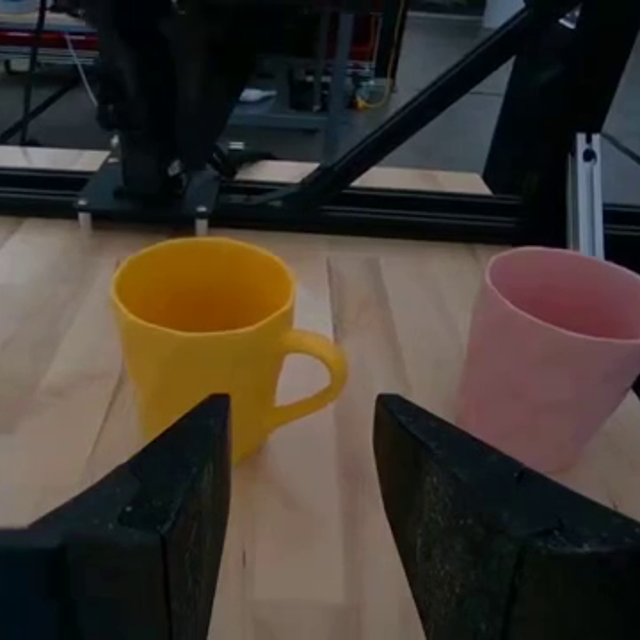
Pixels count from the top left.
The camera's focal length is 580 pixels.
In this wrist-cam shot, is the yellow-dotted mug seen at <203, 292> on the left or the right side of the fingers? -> left
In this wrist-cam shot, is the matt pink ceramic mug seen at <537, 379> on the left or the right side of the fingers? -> right
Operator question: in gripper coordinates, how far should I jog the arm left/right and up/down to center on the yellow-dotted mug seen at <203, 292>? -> left 42 mm, down 34 mm
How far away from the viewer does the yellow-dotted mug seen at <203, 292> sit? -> 313 mm
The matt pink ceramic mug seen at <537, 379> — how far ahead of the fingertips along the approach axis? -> 158 mm
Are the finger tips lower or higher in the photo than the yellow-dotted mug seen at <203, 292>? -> lower
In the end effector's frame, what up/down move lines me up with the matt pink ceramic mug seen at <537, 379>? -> down 65 mm
